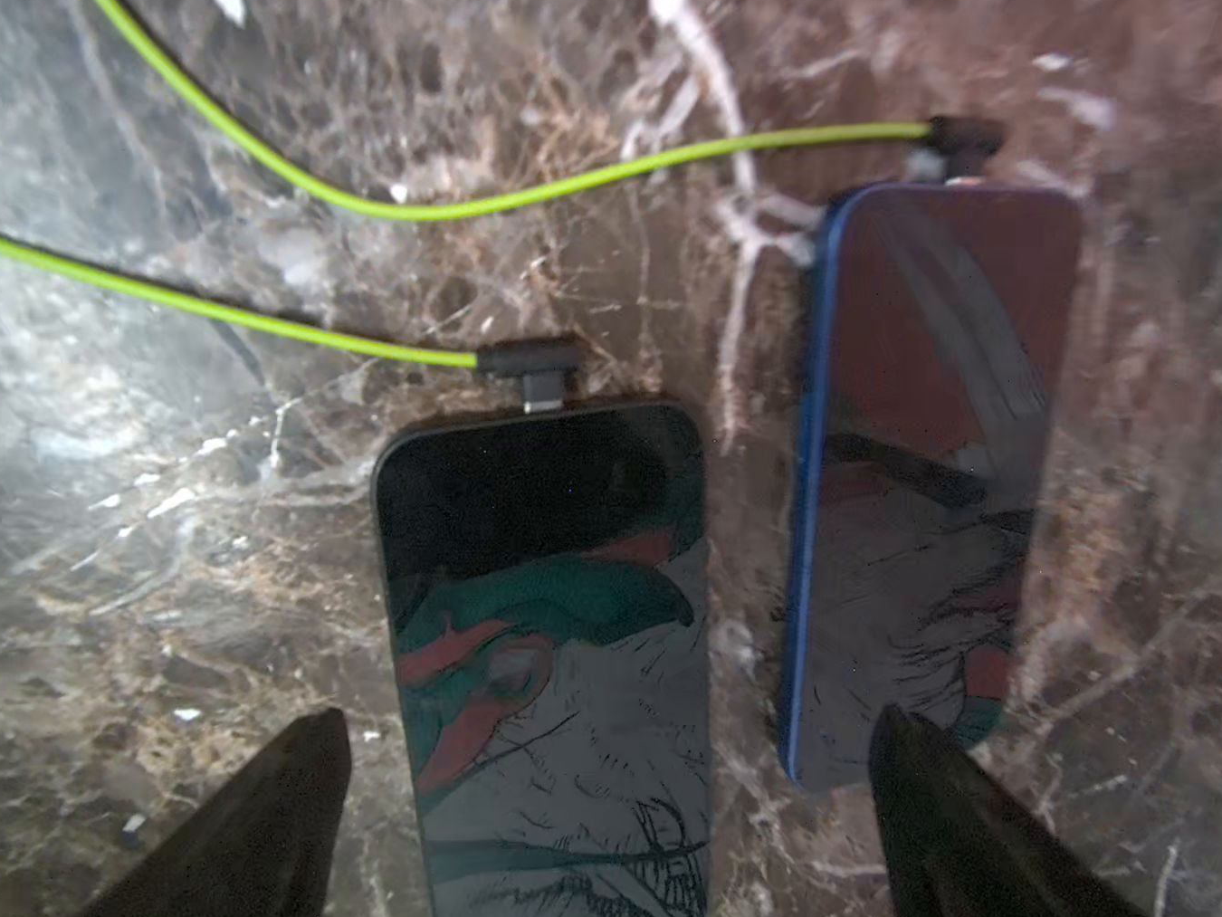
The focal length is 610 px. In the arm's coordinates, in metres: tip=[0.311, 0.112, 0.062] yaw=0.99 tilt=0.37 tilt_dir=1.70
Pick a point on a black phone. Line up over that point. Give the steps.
Black phone: pixel (550, 593)
Where the gripper would land: (550, 597)
Offset right in the image ≈ 0.000 m
Offset up in the image ≈ 0.001 m
Image right, in the arm's axes = (cos(yaw), sin(yaw)) = (cos(0.99), sin(0.99)) = (0.549, 0.836)
Image up, in the arm's axes = (-sin(yaw), cos(yaw)) = (-0.836, 0.549)
Move = offset right · image right + offset up · image up = 0.000 · (0.549, 0.836) + 0.001 · (-0.836, 0.549) = (-0.001, 0.001) m
Target = tip + move = (0.311, 0.112) + (-0.001, 0.001) = (0.310, 0.113) m
Distance to move = √((-0.001)² + 0.001²) = 0.001 m
Lined up already (within 0.02 m)? 0.001 < 0.02, so yes
